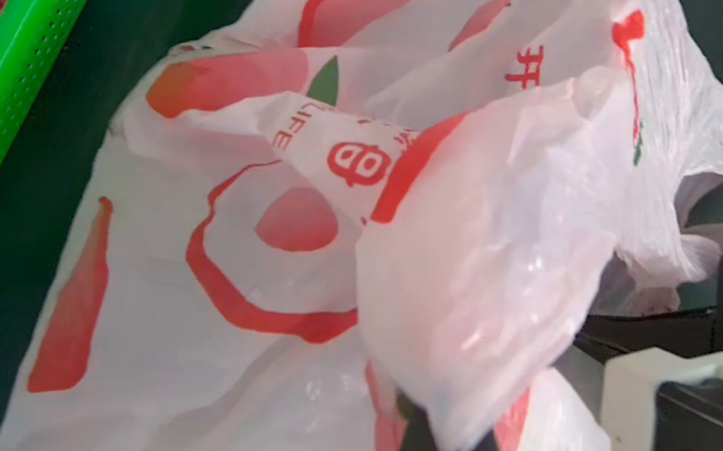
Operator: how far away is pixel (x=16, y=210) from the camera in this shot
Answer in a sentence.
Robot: Its depth is about 34.5 cm.
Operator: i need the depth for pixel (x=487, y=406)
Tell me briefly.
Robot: Maybe 8.7 cm.
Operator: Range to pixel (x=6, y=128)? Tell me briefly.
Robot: Maybe 31.8 cm.
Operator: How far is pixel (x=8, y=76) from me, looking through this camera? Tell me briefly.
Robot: About 26.3 cm from the camera.
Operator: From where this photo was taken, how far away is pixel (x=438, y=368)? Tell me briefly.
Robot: 9.3 cm.
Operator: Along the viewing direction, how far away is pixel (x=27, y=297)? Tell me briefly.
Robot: Close to 34.6 cm.
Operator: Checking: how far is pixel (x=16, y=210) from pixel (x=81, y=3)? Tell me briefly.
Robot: Best guess: 11.1 cm.
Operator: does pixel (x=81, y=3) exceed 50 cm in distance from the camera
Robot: No
